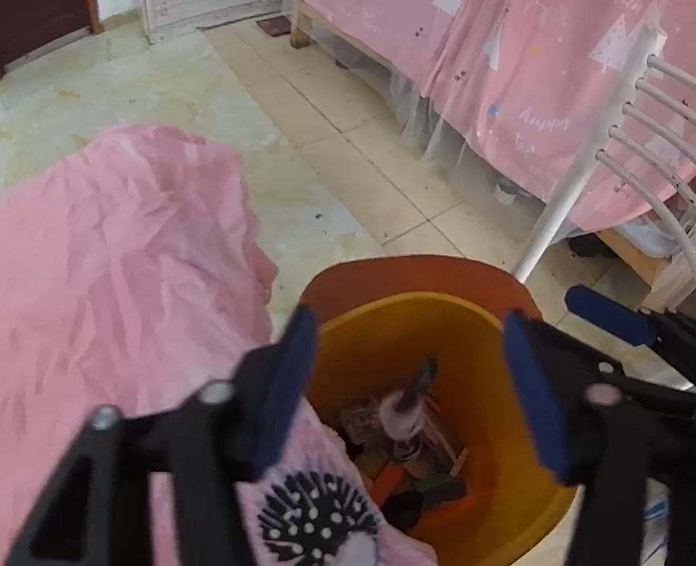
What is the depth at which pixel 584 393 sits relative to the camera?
7.3 centimetres

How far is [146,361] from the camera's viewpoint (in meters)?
0.16

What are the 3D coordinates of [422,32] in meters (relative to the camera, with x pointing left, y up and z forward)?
(-0.222, 0.808, 1.104)

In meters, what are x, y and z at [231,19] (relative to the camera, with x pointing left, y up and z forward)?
(0.764, 1.517, 1.953)

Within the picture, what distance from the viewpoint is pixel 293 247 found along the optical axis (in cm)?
115.4

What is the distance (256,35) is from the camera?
185.8 cm

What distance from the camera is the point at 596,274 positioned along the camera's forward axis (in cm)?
111.7

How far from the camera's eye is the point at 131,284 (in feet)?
0.59

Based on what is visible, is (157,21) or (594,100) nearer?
(594,100)

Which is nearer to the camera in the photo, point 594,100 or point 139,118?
point 594,100

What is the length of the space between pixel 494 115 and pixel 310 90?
878mm

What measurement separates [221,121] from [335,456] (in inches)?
60.52

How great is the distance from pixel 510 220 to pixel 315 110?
2.862 feet

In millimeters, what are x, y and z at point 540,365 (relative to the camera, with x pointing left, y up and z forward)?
(-45, -21, 86)

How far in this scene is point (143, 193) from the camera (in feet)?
0.71

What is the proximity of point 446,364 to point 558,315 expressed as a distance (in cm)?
82.2

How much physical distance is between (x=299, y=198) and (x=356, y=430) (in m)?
0.93

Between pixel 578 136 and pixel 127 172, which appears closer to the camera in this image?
pixel 127 172

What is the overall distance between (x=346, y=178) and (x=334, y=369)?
1.04 m

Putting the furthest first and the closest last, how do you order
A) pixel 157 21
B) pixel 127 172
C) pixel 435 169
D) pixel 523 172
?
pixel 157 21, pixel 435 169, pixel 523 172, pixel 127 172

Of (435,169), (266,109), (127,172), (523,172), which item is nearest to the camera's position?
(127,172)

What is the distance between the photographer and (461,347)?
0.36 meters

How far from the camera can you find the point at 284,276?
3.619 ft
